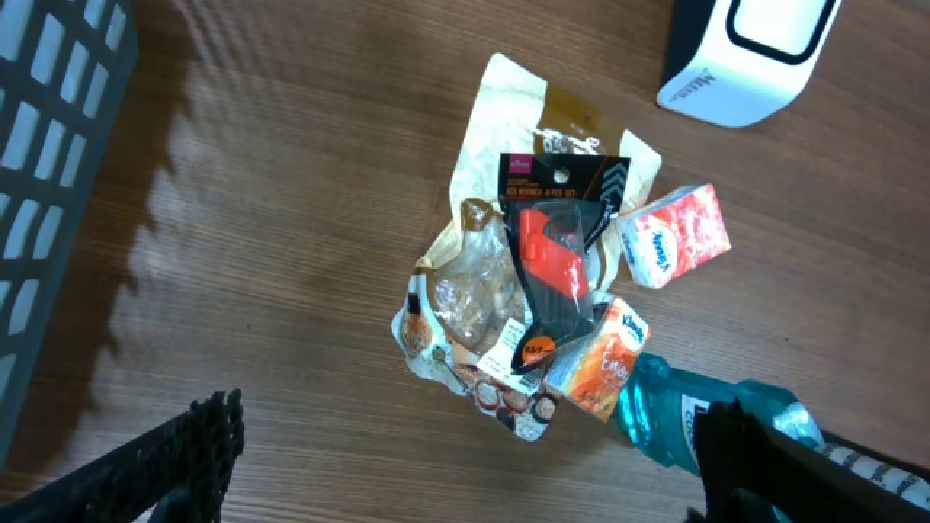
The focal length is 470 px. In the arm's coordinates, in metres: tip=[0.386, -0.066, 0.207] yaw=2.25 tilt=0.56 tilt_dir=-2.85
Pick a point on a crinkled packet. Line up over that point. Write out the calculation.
Crinkled packet: pixel (462, 318)
Where the gripper would land: (386, 334)
Offset right in the picture ~ 0.044 m
Offset up in the picture ~ 0.012 m
Picture right, in the arm's axes = (cos(yaw), sin(yaw)) = (cos(2.25), sin(2.25)) = (-0.628, 0.778)
Picture up, in the arm's axes = (-sin(yaw), cos(yaw)) = (-0.778, -0.628)
Move = offset right * picture right + offset up * picture up = 0.044 * (-0.628, 0.778) + 0.012 * (-0.778, -0.628) = (-0.037, 0.027) m
Goal = tip + move = (0.386, -0.066) + (-0.037, 0.027) = (0.349, -0.039) m
Length of the move = sqrt((-0.037)**2 + 0.027**2) = 0.046 m
Lined up before moving (within 0.02 m)? 0.046 >= 0.02, so no
